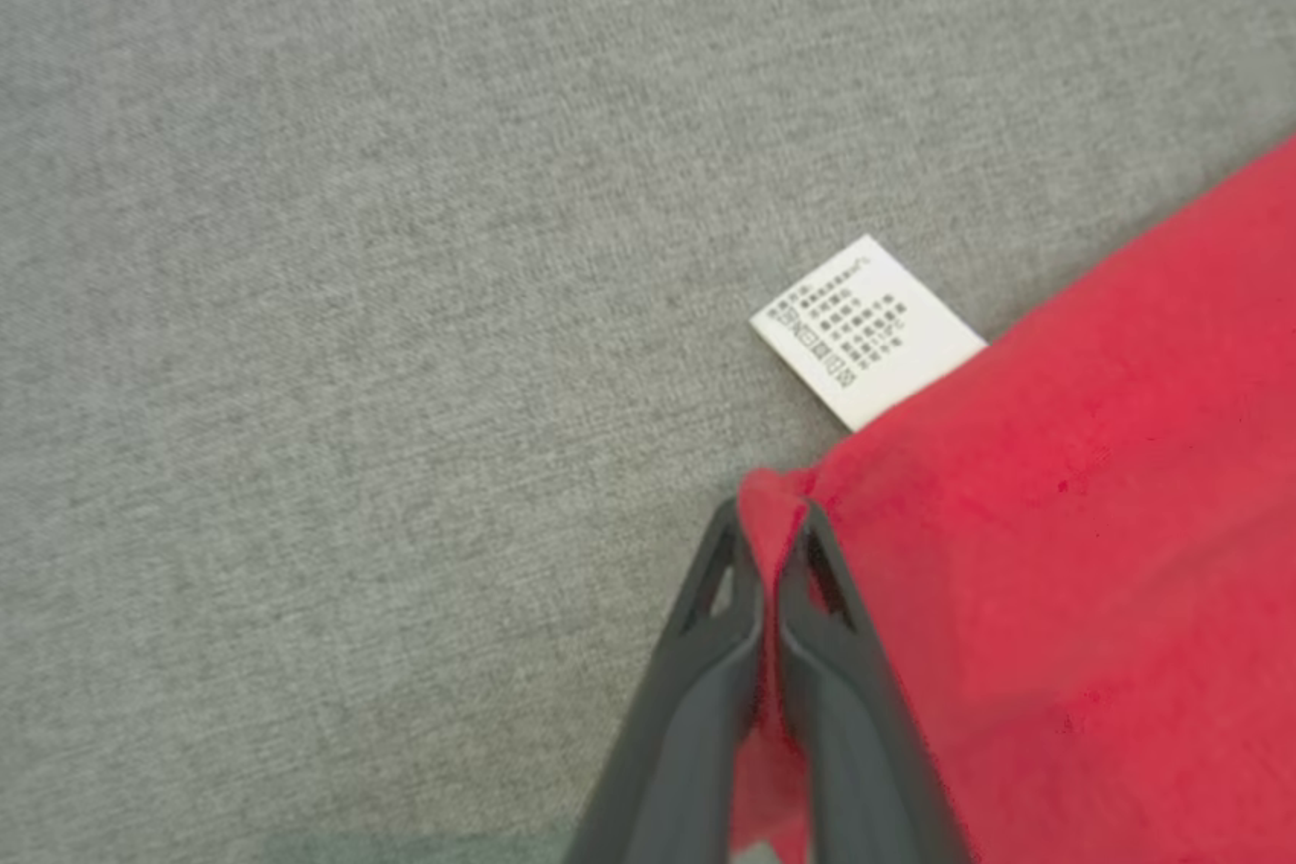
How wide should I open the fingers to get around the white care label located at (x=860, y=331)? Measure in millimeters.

27 mm

